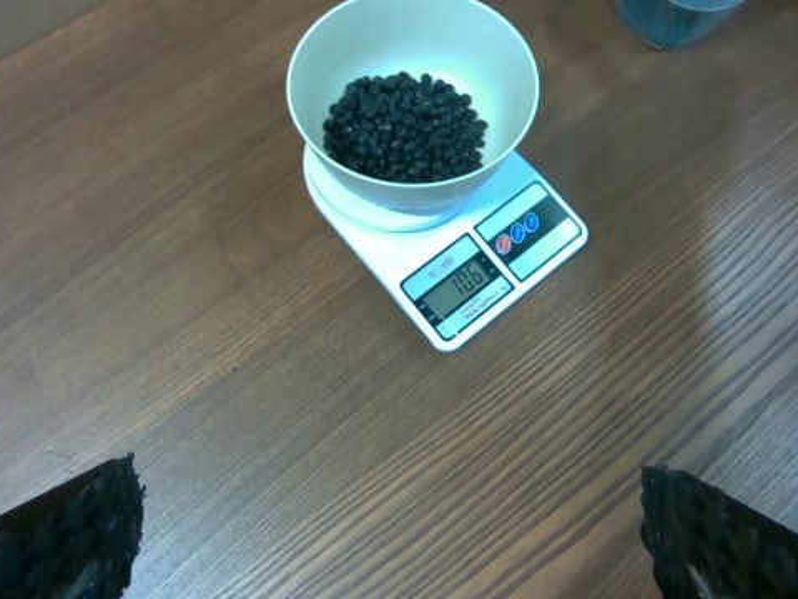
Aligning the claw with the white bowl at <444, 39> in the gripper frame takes 3.1 cm right and 7.1 cm up.
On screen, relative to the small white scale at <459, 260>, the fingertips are lower.
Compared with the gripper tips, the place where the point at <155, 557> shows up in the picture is lower.
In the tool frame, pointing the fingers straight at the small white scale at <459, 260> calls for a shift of 4.1 cm right and 7.7 cm down.
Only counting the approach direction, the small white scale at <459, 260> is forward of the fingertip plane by 30.2 cm.
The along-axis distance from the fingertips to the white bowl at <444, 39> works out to 38.4 cm.
